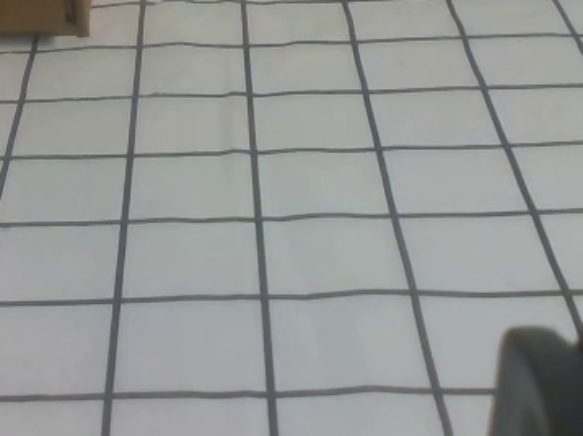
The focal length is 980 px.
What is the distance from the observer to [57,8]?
426 mm

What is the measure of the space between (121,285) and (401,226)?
3.86 inches

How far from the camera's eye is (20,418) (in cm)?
27.7

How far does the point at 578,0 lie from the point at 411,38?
8.3cm

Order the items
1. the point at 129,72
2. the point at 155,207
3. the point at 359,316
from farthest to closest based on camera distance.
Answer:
the point at 129,72
the point at 155,207
the point at 359,316

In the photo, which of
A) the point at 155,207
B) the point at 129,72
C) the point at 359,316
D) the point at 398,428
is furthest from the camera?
the point at 129,72

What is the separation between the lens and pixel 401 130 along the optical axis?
1.268ft

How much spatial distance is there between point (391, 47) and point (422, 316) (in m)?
0.161

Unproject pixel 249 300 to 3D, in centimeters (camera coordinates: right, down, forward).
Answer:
(-1.3, 2.6, 31.5)

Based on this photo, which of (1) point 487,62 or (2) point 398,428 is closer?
(2) point 398,428

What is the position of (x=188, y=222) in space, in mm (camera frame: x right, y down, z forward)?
(-36, 1, 344)

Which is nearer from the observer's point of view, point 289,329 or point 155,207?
point 289,329

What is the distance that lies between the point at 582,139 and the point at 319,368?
15.3 cm

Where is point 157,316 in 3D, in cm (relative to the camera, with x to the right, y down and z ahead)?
(-4.2, 3.1, 30.8)

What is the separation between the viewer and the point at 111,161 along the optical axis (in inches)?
14.56

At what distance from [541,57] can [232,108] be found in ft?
0.438

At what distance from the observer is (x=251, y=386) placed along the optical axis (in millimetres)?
288

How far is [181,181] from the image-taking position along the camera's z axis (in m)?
0.361

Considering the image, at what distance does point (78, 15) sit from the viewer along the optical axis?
43.4 centimetres

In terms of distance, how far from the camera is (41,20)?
430 mm

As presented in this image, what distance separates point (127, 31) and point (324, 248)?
169 millimetres

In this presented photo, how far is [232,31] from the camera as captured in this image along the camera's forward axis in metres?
0.445

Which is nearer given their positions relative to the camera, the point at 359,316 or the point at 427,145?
the point at 359,316
